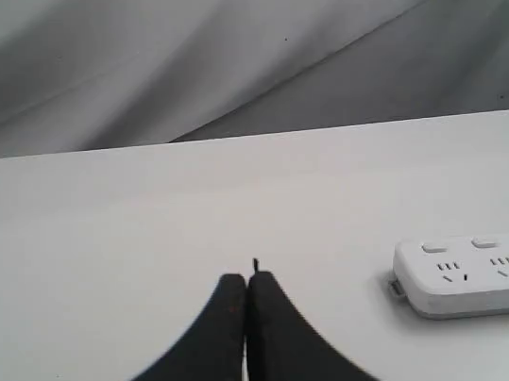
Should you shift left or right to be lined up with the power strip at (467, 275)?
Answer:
Right!
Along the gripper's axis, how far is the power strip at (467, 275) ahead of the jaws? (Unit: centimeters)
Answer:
That'd be 19.7cm.
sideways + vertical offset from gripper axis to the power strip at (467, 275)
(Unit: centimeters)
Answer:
It's 16.1cm right and 9.8cm down in the gripper's frame.
